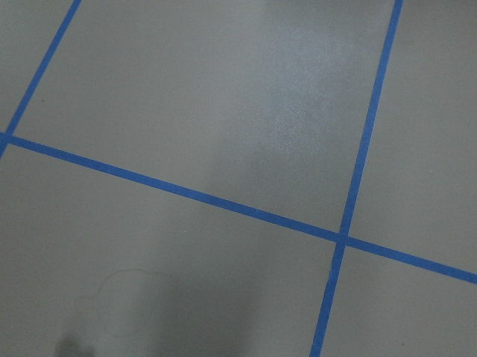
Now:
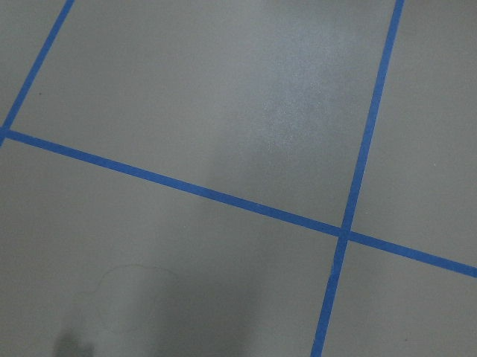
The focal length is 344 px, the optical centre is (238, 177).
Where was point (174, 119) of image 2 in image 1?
[174, 125]
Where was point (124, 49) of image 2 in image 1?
[125, 56]
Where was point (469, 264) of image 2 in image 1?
[465, 269]
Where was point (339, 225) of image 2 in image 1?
[337, 231]
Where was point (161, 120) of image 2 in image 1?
[162, 127]
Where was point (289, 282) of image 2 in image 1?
[287, 287]
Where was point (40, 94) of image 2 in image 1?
[43, 100]
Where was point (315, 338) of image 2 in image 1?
[313, 343]
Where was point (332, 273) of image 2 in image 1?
[329, 278]
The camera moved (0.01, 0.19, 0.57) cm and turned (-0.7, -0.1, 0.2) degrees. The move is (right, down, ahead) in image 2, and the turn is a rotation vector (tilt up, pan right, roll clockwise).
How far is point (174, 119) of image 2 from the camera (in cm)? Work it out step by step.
Same point in image 1: (174, 125)
Lens distortion: small
With the camera's turn undone = (174, 125) rotated by (0.7, 0.1, -0.2) degrees = (174, 121)
Shift in y = 121 − 119 = 2 px, too small to triangulate
Depth by eye ≈ 39.9 cm
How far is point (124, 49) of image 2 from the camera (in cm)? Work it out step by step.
Same point in image 1: (125, 56)
Lens distortion: small
With the camera's turn undone = (125, 56) rotated by (0.7, 0.1, -0.2) degrees = (125, 52)
Shift in y = 52 − 49 = 3 px, too small to triangulate
Depth by eye ≈ 42.2 cm
